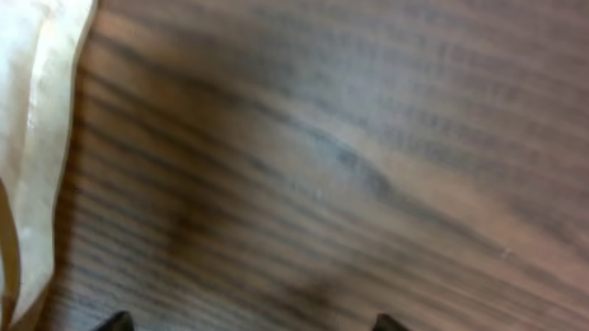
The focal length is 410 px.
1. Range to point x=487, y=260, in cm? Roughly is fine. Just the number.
13
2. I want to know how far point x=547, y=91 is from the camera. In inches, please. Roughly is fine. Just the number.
5
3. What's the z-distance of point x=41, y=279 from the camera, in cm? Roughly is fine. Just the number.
10
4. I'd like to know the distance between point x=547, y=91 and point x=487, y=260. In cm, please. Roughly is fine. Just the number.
5
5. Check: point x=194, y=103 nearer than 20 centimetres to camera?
yes
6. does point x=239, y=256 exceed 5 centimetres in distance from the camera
yes
